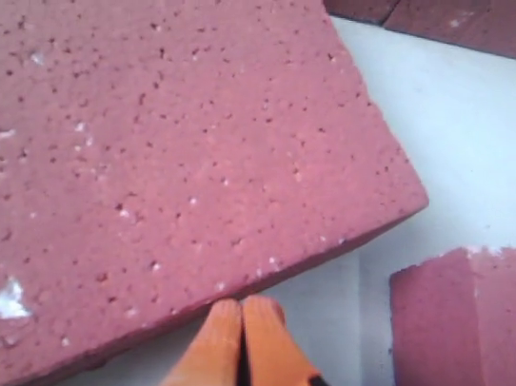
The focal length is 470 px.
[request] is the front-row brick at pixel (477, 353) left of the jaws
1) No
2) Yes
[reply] 1)
